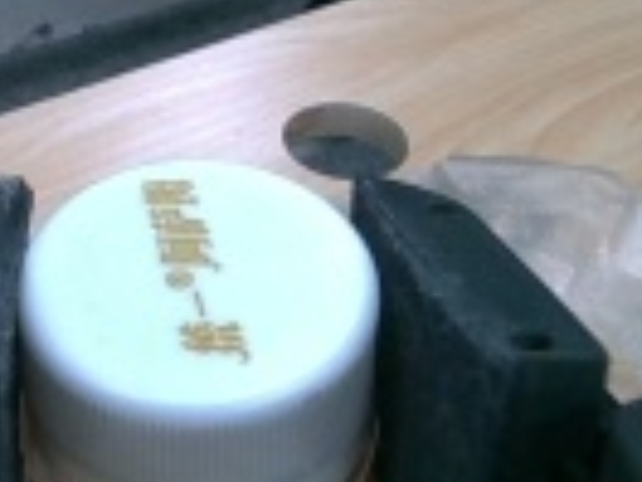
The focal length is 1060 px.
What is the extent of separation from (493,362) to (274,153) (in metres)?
0.355

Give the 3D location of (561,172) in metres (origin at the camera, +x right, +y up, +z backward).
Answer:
(0.060, 0.018, -0.293)

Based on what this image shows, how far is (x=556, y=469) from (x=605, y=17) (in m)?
0.480

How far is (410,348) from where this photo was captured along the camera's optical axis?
0.087 meters

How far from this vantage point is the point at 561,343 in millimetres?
76

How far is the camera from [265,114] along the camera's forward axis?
0.443m

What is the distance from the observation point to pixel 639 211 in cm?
29.2

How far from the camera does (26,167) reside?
0.401 meters

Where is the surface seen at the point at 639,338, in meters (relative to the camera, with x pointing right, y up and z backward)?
(0.081, -0.025, -0.304)

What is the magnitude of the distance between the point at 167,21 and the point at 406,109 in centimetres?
120.4

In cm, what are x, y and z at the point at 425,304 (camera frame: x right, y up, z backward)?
(0.7, -0.5, -8.4)

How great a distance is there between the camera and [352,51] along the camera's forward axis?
48.4cm

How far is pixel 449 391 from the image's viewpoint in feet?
0.262

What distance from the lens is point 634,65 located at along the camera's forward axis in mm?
498

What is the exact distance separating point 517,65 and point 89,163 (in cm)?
19.7

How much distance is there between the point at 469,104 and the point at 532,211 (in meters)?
0.186

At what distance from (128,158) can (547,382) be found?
0.353 m

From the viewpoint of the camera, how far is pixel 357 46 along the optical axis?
487mm
